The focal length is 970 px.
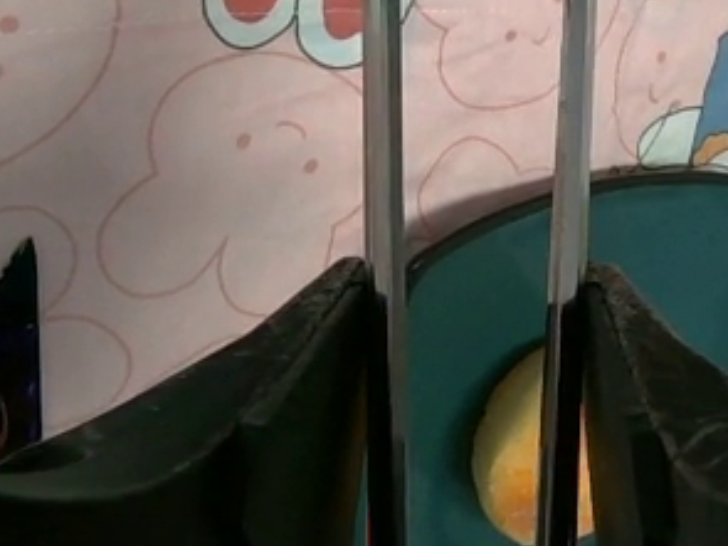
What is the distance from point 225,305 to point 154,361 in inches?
0.89

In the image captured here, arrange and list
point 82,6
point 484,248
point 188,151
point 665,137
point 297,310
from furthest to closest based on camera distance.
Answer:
point 665,137 → point 484,248 → point 188,151 → point 82,6 → point 297,310

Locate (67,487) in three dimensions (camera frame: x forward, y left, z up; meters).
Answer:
(0.069, 0.019, -0.014)

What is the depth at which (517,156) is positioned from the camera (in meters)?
0.292

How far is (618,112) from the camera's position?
0.305 meters

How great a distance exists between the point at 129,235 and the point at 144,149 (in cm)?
2.2

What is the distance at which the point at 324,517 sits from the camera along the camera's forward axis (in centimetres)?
11.6

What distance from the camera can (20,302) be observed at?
0.241 m

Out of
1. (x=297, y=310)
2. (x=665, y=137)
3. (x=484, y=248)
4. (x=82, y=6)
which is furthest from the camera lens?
(x=665, y=137)

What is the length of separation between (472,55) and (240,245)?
83mm

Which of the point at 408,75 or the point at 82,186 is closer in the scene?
the point at 82,186

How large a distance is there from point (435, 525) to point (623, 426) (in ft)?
0.763

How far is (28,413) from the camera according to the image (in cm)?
25.2

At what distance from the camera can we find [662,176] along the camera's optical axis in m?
0.302

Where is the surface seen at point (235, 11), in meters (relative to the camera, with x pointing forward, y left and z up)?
(0.236, 0.031, 0.063)

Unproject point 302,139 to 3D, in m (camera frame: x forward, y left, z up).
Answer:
(0.257, 0.016, 0.035)

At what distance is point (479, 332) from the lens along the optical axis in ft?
0.946

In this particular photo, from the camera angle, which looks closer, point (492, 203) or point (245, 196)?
point (245, 196)

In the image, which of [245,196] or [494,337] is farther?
[494,337]

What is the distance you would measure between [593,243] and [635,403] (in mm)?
219

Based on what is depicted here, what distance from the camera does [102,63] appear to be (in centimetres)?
22.7

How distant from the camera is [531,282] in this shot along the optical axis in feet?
0.955

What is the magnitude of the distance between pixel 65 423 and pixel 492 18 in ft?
0.506
